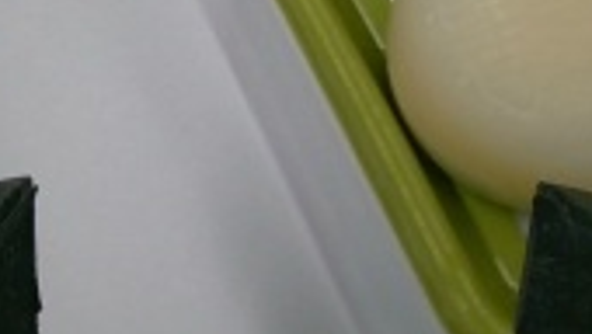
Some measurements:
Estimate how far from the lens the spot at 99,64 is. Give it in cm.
Looks like 18.1 cm.
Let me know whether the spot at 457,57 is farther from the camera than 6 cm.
yes
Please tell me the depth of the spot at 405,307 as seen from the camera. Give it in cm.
Somewhere near 16.6 cm.
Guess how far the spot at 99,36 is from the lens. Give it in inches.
It's about 7.2 in away.
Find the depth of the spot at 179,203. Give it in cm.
Around 17.3 cm.
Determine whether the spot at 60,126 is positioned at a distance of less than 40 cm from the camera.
yes
